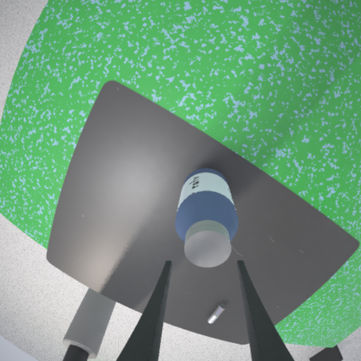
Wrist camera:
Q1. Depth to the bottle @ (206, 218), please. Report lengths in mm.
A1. approx. 143 mm

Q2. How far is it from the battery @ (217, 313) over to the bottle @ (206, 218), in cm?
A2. approx. 22.6 cm

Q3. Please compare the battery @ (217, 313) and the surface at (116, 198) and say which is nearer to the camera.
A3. the surface at (116, 198)

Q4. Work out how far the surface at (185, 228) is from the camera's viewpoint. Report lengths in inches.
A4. approx. 5.9 in

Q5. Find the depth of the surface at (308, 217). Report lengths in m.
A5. approx. 0.228 m

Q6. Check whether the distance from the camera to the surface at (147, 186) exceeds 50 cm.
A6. no

